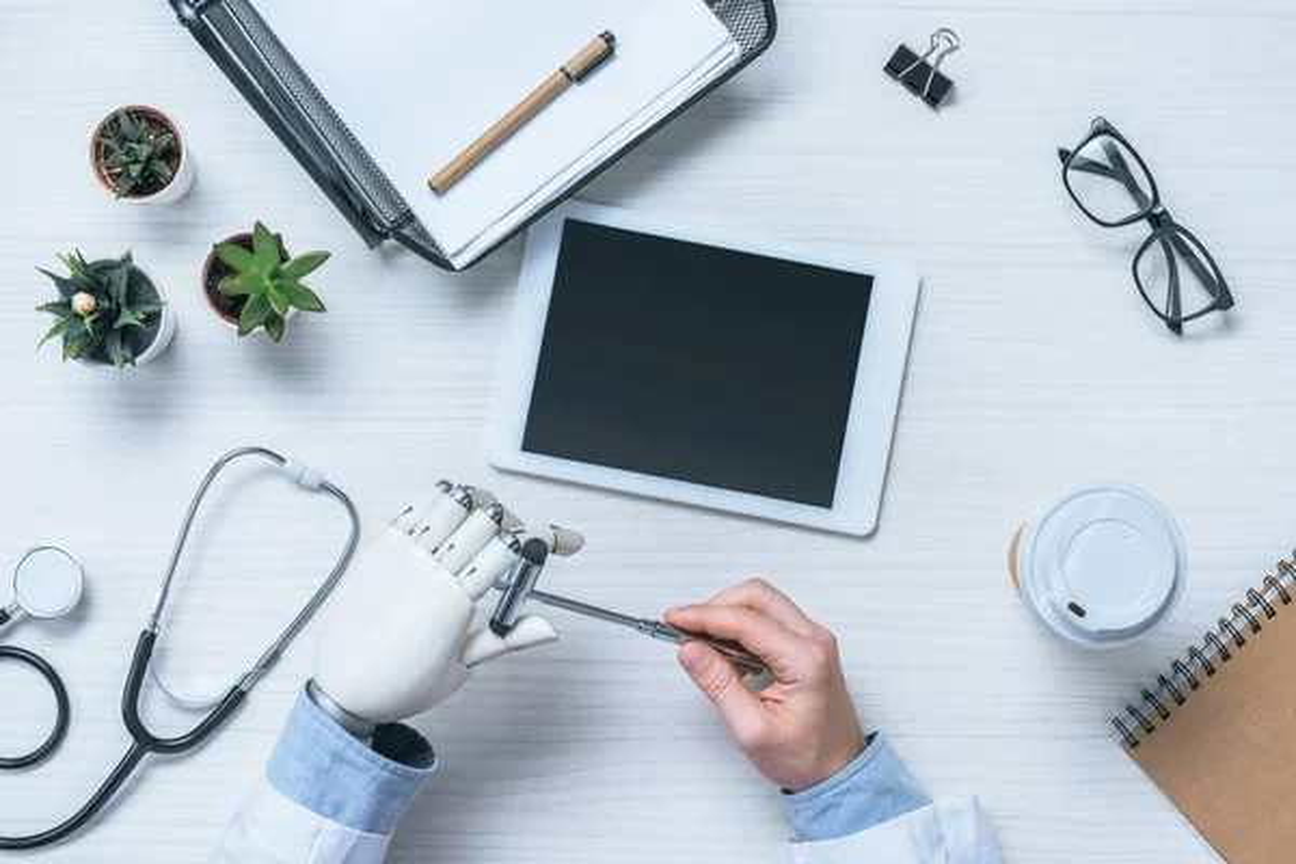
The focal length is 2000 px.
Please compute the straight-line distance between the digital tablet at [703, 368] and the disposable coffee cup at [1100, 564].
25.7 cm
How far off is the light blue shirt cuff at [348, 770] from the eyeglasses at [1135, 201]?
56.9 cm
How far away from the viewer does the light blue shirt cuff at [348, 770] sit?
109.9 cm
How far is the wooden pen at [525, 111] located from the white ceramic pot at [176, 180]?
20.6 cm
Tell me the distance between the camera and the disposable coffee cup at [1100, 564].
114.5 cm
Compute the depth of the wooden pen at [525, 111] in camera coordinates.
114.9 cm
